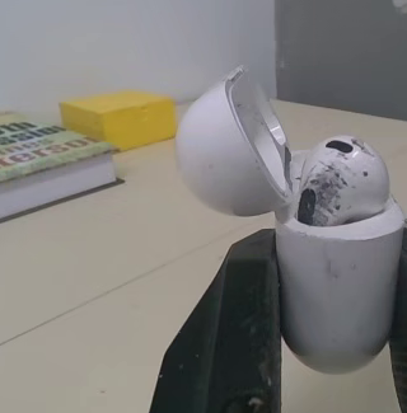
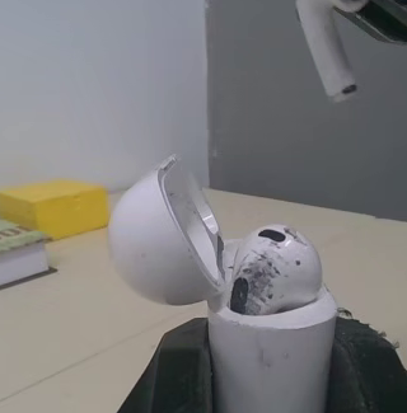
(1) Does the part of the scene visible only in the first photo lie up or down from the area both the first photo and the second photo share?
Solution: down
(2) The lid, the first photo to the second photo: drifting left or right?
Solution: left
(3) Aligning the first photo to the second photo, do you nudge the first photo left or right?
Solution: left
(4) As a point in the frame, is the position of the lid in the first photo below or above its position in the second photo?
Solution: above
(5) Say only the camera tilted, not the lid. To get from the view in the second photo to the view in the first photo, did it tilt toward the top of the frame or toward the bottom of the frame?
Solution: toward the bottom of the frame
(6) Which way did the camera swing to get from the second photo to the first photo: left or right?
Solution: left
